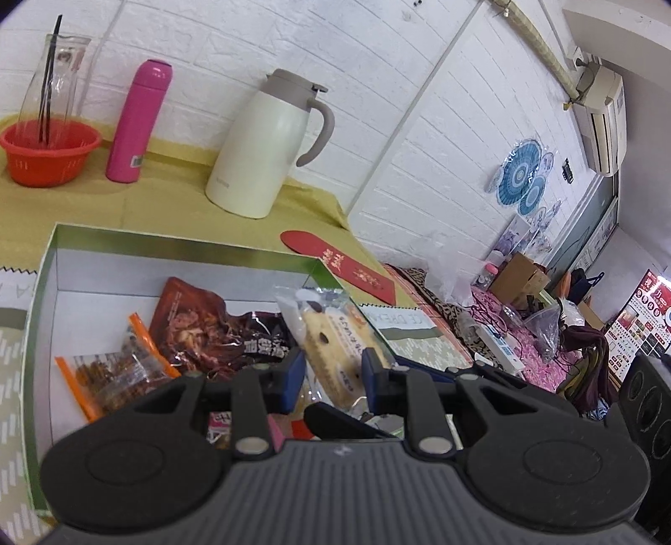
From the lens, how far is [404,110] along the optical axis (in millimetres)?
663

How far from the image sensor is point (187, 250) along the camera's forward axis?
24.7 cm

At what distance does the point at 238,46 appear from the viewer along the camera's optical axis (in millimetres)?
409

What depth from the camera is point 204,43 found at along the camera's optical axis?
0.37 meters

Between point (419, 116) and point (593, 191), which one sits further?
point (593, 191)

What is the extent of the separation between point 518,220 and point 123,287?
1.49m

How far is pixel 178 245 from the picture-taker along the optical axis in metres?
0.24

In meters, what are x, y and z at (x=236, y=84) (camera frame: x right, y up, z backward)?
(-0.195, 0.349, -0.457)

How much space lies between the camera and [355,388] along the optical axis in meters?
0.14

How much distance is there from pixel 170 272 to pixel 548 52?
45.95 inches

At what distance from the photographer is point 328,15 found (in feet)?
1.42

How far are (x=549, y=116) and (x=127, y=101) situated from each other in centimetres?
135.8

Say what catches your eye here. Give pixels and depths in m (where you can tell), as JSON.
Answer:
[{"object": "orange-edged clear bag", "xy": [108, 369]}, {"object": "dark reddish-brown pouch", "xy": [188, 319], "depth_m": 0.237}, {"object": "box", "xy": [184, 247], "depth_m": 0.244}]

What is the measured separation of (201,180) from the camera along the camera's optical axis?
521mm

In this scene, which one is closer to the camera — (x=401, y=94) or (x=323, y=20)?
(x=323, y=20)

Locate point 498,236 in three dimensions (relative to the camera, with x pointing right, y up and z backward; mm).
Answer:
(692, 192, -1294)

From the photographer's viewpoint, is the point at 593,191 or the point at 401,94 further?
the point at 593,191

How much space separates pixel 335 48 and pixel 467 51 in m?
0.38
